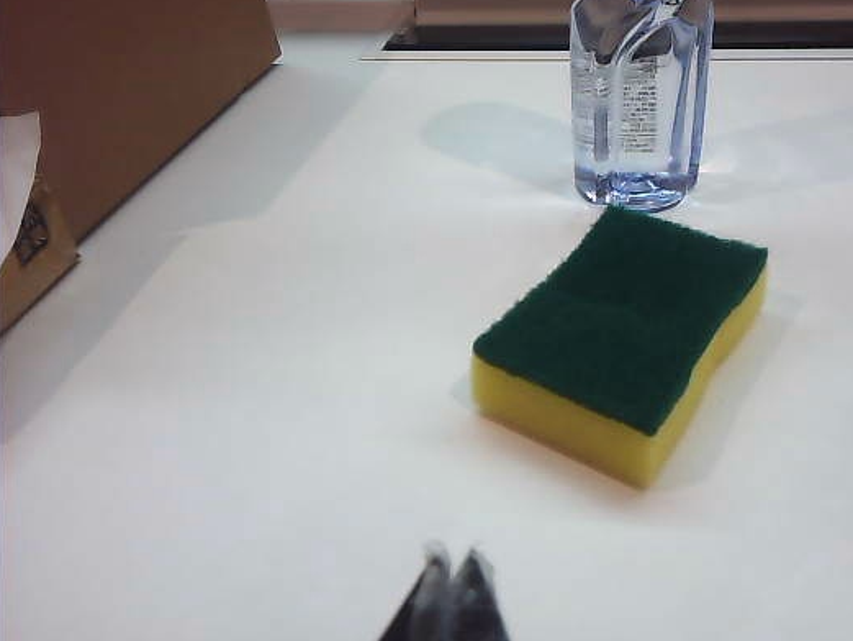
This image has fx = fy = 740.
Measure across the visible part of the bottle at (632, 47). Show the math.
Real size ≈ 6.0 cm
Edges: (570, 47), (709, 47)
Size in the image = 709 - 570 = 139 px
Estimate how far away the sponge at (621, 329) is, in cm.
26.6
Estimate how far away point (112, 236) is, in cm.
37.1
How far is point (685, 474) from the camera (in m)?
0.239
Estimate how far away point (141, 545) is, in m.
0.231
